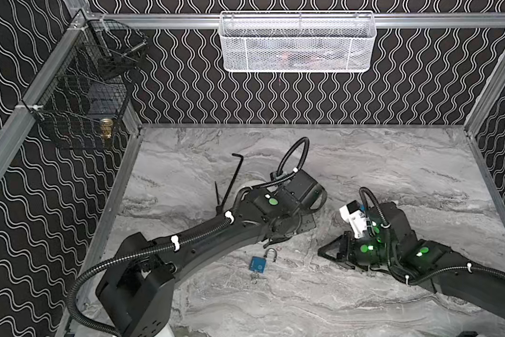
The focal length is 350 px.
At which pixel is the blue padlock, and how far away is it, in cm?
(257, 263), 91.2 cm
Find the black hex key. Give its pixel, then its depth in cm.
(236, 172), 109.5 cm
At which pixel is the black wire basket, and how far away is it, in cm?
(88, 96), 92.4 cm
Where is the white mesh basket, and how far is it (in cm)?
(254, 46), 104.6 cm
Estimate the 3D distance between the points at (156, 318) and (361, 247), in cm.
41.8
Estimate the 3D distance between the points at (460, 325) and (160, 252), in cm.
72.3
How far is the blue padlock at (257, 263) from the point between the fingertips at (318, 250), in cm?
18.9
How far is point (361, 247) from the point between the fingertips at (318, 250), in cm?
12.2
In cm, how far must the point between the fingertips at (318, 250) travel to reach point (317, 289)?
13.0
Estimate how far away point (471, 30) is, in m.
0.979
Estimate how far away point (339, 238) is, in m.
0.765
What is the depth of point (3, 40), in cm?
68.1
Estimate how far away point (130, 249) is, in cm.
45.8
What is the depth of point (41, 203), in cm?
79.5
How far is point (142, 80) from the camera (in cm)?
112.6
